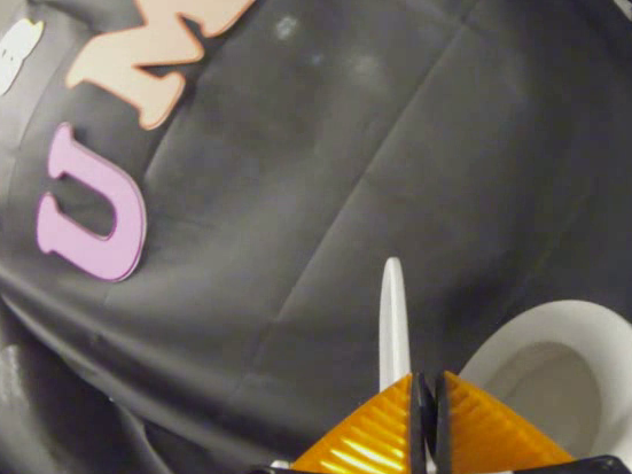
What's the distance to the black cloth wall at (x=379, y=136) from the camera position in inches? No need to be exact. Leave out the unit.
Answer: 21
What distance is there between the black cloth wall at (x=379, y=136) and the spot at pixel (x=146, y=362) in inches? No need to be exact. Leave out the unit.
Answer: 27
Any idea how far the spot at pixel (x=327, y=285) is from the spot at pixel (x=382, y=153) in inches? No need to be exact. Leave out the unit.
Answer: 9
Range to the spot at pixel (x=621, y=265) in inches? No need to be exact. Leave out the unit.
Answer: 18
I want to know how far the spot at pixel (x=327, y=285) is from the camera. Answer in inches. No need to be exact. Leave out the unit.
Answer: 22
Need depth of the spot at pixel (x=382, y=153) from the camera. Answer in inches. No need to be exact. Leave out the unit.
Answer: 21
